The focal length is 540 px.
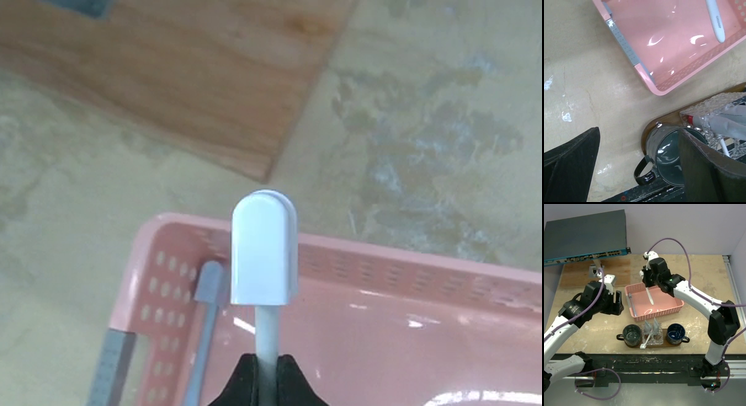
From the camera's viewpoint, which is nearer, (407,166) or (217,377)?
(217,377)

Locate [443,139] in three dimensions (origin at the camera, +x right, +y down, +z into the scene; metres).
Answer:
(0.113, -0.042, 0.353)

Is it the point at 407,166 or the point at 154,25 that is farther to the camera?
the point at 154,25

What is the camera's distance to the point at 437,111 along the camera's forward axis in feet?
1.181

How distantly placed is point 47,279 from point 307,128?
0.210 m

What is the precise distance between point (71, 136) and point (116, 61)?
0.066 metres

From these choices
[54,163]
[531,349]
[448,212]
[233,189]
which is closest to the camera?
[531,349]

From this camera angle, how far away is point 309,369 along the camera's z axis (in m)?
0.321

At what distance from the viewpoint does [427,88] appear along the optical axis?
366 millimetres

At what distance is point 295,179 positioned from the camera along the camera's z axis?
1.191ft

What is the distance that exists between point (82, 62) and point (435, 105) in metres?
0.259

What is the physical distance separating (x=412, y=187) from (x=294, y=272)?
0.240 m

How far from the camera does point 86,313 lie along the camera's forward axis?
36.0cm

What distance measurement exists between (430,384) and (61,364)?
0.238 metres

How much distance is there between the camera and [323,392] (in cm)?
31.6

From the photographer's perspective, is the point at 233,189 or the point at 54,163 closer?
the point at 233,189

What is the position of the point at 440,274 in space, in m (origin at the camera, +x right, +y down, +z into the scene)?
(0.085, 0.035, 0.264)

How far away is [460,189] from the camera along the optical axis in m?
0.341

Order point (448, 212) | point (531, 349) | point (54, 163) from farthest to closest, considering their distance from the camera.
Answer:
1. point (54, 163)
2. point (448, 212)
3. point (531, 349)

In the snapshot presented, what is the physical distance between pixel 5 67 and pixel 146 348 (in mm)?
258

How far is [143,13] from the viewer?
1.350 ft

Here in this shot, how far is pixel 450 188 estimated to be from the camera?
34.3 cm

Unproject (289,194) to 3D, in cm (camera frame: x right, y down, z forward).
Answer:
(1.2, -0.5, 36.1)
